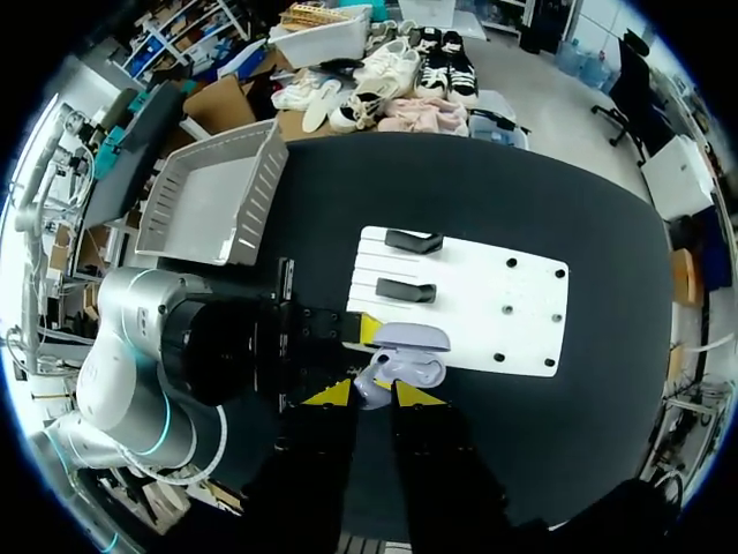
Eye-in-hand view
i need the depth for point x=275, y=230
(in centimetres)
35.1cm
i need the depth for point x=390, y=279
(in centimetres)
28.0cm
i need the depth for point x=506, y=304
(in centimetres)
27.6cm
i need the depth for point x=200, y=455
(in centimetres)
33.0cm
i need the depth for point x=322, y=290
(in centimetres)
32.4cm
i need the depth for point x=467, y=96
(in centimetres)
53.4cm
